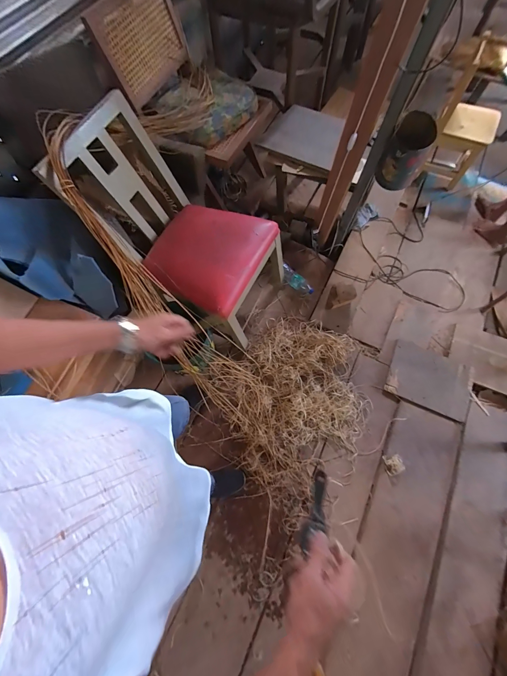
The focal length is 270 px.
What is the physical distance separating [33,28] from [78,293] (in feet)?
3.477

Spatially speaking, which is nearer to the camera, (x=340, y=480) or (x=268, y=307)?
(x=340, y=480)

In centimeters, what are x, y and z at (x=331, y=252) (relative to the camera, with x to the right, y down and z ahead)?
(44.8, -49.1, 152.1)

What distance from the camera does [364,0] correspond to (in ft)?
5.526

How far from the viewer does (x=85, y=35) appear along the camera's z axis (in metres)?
1.165

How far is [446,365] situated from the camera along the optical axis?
1.305 meters

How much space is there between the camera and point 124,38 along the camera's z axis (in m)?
1.150

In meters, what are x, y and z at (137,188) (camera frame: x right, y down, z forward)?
(-0.459, -0.592, 1.054)

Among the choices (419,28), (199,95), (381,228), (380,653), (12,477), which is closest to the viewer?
(12,477)

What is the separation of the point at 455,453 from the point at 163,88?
219.1 centimetres

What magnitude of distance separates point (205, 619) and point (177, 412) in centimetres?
91.6

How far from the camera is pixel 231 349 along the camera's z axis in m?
1.364

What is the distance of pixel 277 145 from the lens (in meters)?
1.300

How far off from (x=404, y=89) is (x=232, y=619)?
6.541 ft

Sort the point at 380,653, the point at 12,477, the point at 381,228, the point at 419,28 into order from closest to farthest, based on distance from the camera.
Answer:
the point at 12,477 → the point at 419,28 → the point at 380,653 → the point at 381,228

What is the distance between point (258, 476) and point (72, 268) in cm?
117.9

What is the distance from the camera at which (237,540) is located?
1.121 meters

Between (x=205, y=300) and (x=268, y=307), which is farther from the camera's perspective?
(x=268, y=307)

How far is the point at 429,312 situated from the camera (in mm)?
1435

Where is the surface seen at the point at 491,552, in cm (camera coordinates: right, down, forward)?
(92.4, 83.6, 103.4)

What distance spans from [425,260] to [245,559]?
1.744 meters

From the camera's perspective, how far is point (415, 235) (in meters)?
1.566

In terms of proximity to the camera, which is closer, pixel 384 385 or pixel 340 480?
pixel 340 480
